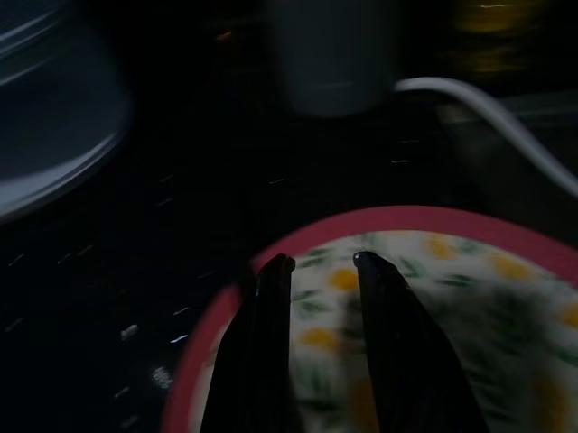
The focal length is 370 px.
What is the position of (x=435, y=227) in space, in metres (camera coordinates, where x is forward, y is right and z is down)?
(0.199, 0.078, 0.007)

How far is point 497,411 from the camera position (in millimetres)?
143

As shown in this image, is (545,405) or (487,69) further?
(487,69)

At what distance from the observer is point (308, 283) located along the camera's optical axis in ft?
0.631

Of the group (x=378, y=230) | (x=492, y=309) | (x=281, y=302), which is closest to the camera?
(x=281, y=302)

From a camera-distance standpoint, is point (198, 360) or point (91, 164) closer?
point (198, 360)

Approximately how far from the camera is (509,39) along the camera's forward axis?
1.046 ft

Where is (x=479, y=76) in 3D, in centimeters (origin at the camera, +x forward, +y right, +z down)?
(33.1, 17.1, -12.9)

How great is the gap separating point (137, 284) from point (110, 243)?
0.048m

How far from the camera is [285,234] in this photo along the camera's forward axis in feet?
0.756

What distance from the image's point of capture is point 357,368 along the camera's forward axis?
160mm

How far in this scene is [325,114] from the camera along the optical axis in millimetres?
306

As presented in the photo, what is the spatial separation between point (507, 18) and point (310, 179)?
22.9cm

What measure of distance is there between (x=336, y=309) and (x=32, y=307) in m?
0.187

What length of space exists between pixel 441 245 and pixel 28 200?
0.990 feet

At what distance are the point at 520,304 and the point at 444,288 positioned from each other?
0.034 meters

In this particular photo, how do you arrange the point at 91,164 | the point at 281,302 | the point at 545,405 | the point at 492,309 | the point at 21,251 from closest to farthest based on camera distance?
the point at 281,302, the point at 545,405, the point at 492,309, the point at 21,251, the point at 91,164

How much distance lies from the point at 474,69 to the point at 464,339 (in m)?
0.271

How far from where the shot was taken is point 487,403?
14.5 centimetres

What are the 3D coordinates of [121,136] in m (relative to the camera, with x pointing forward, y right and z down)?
(0.331, -0.159, -0.073)

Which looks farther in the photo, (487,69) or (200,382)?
(487,69)

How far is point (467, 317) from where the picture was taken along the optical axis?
6.73 inches

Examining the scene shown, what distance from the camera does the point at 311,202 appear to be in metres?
0.248
